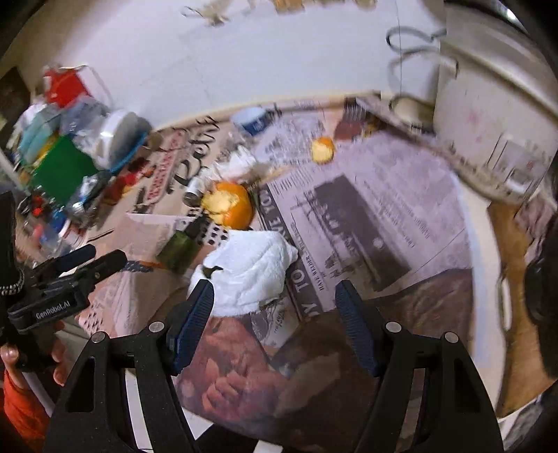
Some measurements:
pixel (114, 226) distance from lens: 398 millimetres
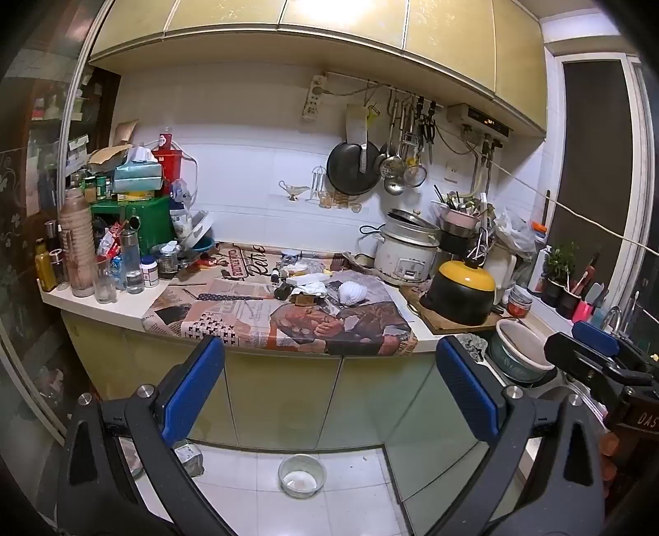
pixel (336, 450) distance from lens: 958 millimetres
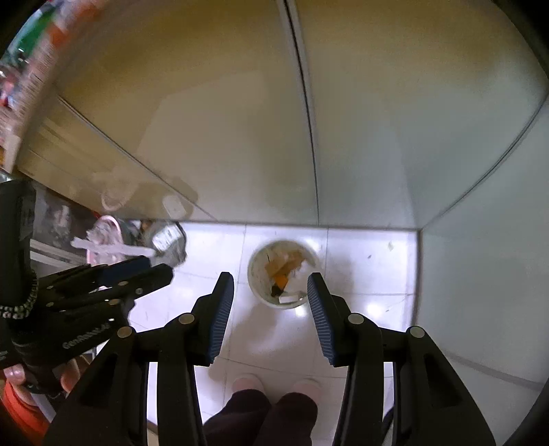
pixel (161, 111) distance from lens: 197 millimetres
